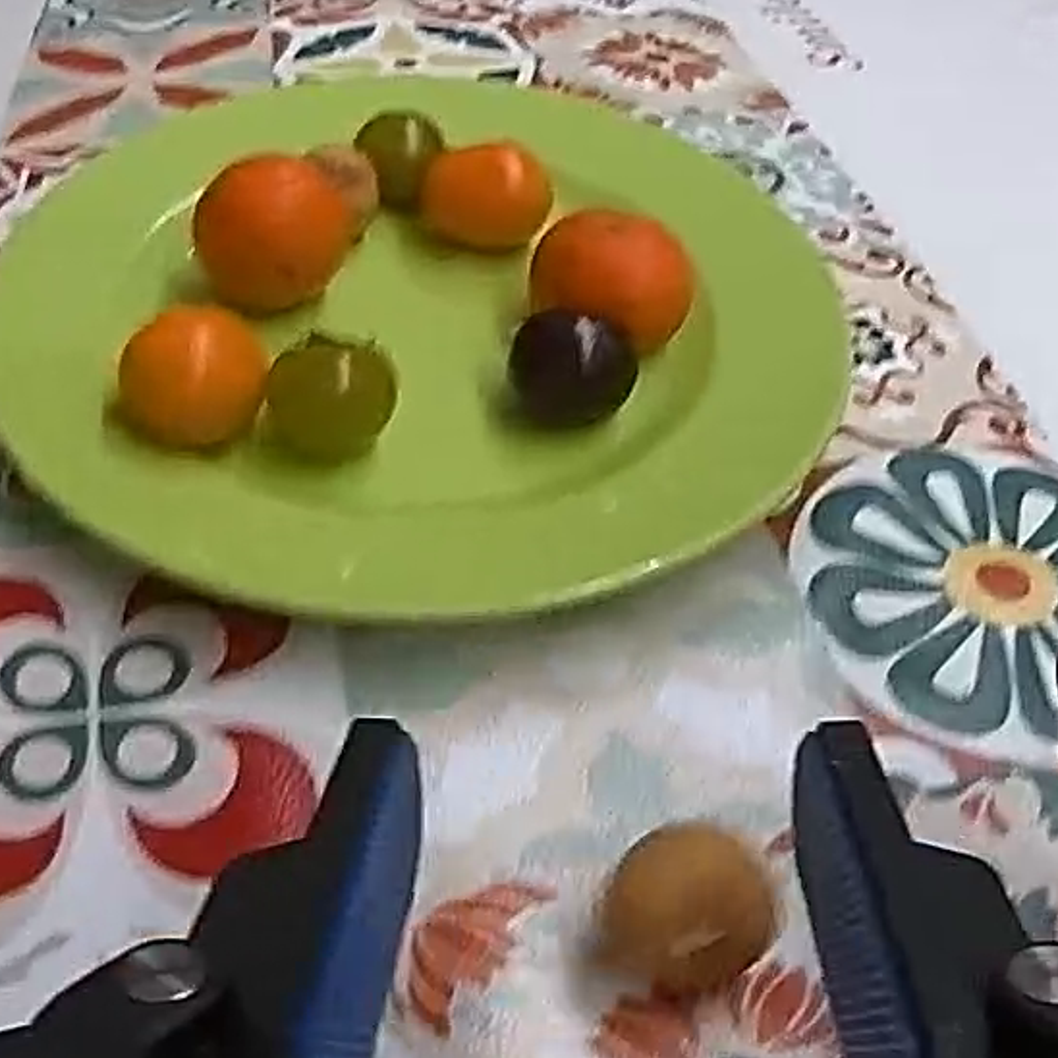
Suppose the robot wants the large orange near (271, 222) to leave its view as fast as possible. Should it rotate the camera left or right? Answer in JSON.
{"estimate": "right"}

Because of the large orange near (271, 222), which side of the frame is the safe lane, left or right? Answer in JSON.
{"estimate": "right"}

